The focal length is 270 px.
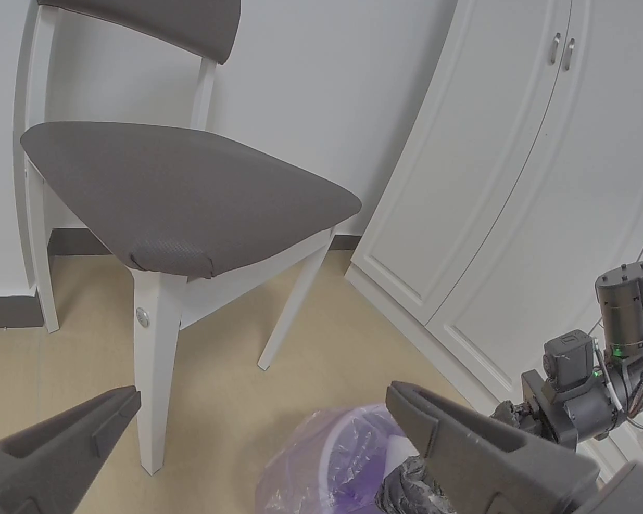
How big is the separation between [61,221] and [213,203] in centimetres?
69.2

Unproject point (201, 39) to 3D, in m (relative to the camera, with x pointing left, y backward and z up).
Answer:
(0.197, -0.377, 0.404)

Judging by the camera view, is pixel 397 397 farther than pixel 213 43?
No

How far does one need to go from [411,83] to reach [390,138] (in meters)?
0.263

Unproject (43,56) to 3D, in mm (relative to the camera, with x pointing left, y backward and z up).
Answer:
(345, -178, 277)

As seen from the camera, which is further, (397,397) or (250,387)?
(250,387)

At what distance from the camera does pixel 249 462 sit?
39.7 centimetres

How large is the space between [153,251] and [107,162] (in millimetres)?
137

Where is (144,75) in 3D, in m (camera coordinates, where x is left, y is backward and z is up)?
(0.401, -0.479, 0.448)

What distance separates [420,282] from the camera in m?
0.926

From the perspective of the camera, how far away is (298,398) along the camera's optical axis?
56.9 cm

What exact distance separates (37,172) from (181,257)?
375mm

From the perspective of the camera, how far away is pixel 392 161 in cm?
127.5

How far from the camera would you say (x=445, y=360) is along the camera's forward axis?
2.848 ft

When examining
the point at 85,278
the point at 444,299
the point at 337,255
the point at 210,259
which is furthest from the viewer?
the point at 337,255

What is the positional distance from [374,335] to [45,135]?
961 millimetres

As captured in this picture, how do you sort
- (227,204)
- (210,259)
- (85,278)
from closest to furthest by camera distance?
(210,259)
(227,204)
(85,278)

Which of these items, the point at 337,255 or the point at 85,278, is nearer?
the point at 85,278

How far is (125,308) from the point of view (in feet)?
1.755

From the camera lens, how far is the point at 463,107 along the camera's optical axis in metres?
0.783

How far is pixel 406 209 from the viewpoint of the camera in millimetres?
960

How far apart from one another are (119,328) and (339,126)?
3.170ft

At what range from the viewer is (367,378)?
71.9 cm
